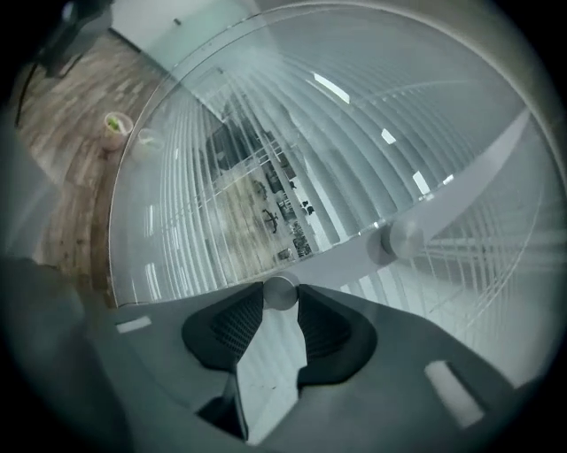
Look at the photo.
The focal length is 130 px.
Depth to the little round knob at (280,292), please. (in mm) The little round knob at (280,292) sits about 107 mm away.
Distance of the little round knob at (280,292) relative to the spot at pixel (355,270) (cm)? I'd say 6.7 cm.
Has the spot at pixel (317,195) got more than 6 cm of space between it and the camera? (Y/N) Y
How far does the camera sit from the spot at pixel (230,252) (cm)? I'd estimate 17.7 cm.
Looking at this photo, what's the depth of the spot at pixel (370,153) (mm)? Somewhere near 127 mm.
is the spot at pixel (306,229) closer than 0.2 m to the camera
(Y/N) Y
